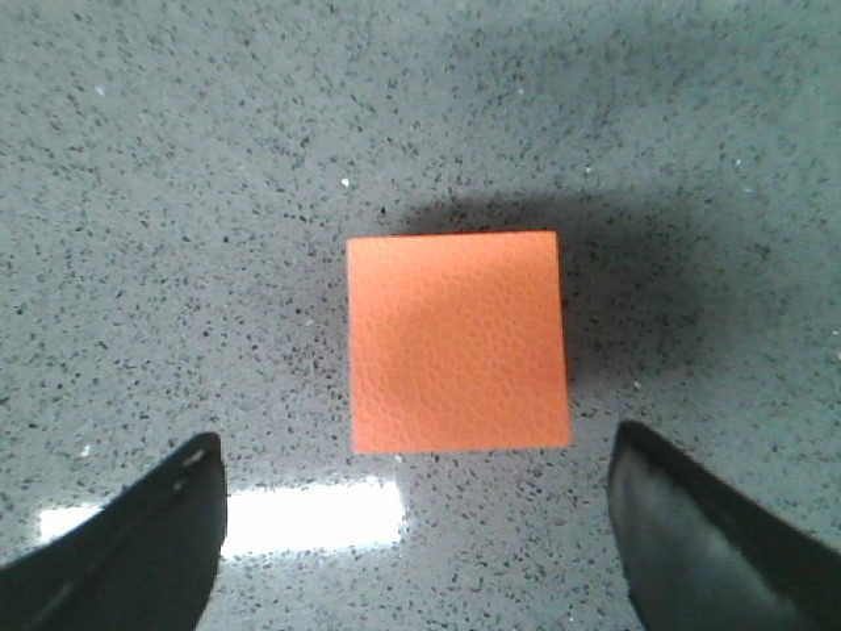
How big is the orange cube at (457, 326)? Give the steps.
Real size ≈ 6.0 cm
Opposite edges: (454, 234), (461, 448)
Size in the image = √((461 - 454)² + (448 - 234)²) = 214 px
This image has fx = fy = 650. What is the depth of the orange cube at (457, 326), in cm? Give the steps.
Depth = focal length × real size / size in the image = 650 × 6.0 / 214 = 18.2 cm
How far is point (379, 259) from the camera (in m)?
0.183
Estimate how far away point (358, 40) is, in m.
0.249
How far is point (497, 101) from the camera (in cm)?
24.7
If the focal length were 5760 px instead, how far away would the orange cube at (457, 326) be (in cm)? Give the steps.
Depth = focal length × real size / size in the image = 5760 × 6.0 / 214 = 161.5 cm
